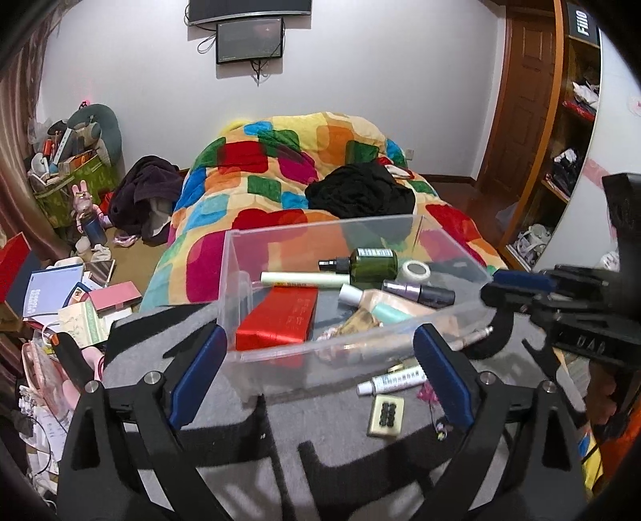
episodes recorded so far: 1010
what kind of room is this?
It looks like a lived-in bedroom with a bed and cluttered shelves.
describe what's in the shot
A gripper view of a clear bin holding bottles, tubes and a red packet on a grey and black cloth, with a colourful quilt and household clutter behind it.
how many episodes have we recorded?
We've recorded 1010 episodes so far.
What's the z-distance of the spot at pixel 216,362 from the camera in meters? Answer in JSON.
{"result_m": 0.095}
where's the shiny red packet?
inside the clear plastic bin
